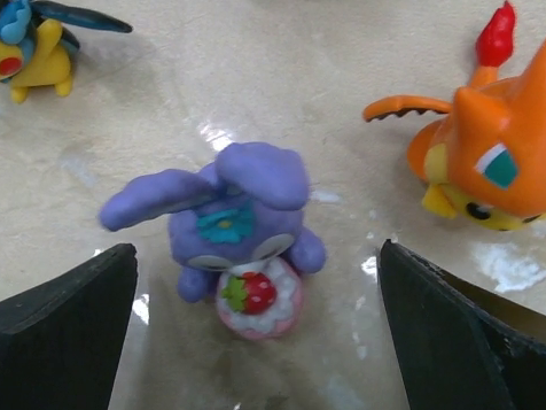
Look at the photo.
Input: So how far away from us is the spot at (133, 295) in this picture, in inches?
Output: 5.8 in.
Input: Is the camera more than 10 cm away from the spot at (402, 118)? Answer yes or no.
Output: Yes.
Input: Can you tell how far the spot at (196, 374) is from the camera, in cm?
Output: 15.1 cm.
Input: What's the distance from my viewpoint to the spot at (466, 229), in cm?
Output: 15.5 cm.
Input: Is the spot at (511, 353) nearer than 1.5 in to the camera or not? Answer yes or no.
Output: No.
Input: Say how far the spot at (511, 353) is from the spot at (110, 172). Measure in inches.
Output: 5.9 in.
